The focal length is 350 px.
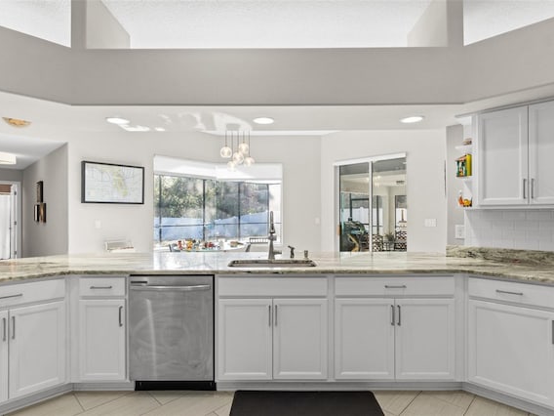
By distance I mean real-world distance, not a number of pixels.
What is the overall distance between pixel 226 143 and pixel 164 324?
519 cm

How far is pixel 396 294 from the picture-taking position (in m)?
2.49

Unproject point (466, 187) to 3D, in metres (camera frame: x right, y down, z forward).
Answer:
(1.67, -0.18, 3.06)

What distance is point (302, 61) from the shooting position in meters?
2.60

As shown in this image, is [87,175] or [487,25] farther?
[87,175]

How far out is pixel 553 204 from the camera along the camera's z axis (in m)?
2.51

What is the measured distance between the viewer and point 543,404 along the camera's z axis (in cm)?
216

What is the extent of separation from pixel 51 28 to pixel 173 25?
1030 mm

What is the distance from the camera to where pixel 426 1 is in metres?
2.69

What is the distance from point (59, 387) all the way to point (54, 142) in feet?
13.7

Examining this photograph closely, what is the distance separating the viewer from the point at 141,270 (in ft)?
8.14

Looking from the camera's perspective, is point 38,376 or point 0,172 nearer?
point 38,376

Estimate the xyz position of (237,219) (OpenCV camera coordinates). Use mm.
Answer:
(-867, 245, 7579)

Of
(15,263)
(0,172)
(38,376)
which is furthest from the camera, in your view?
(0,172)

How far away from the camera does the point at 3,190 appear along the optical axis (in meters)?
8.20

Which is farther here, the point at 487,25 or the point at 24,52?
the point at 487,25

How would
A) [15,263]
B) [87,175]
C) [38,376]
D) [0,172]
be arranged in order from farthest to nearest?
[0,172]
[87,175]
[15,263]
[38,376]

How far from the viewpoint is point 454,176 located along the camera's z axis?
11.1 ft

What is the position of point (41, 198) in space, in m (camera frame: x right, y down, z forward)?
(-4.43, -0.17, 6.47)

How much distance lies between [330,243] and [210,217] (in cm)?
257

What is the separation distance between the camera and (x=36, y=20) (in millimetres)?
2784

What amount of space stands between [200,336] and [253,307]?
0.44 meters

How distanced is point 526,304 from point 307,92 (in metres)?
2.05
